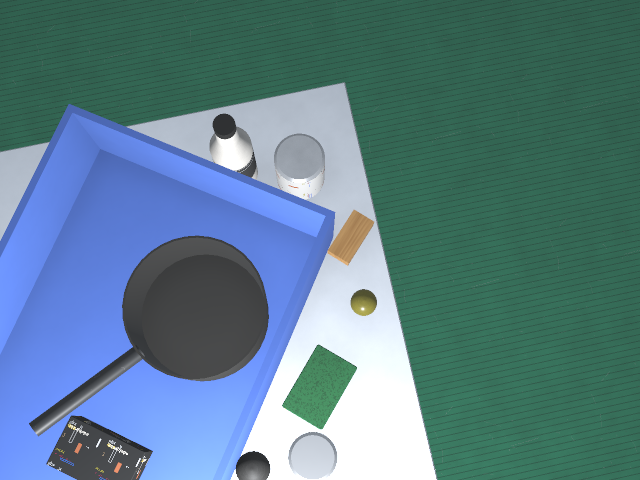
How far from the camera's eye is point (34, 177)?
1244 mm

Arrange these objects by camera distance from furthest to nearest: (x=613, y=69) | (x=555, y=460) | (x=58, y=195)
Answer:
(x=613, y=69) > (x=555, y=460) > (x=58, y=195)

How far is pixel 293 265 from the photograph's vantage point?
139.0 centimetres

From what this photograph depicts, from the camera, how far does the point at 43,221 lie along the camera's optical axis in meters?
1.32

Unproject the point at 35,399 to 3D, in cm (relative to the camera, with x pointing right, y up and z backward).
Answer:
(-42.0, -23.6, -134.8)

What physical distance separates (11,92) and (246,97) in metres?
0.59

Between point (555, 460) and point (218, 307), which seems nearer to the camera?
point (218, 307)

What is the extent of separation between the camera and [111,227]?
4.596ft

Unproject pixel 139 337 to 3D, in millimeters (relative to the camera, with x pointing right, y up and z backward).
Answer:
(-261, -141, -1320)

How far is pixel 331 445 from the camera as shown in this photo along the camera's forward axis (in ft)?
4.00

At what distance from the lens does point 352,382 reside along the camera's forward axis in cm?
135.7

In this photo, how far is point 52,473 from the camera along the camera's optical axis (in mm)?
1326

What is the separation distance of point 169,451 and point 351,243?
0.41 meters

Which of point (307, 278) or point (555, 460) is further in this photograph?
point (555, 460)

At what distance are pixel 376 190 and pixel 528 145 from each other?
0.40 m

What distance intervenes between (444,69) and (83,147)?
120.2 centimetres

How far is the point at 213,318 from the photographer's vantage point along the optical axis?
1369mm
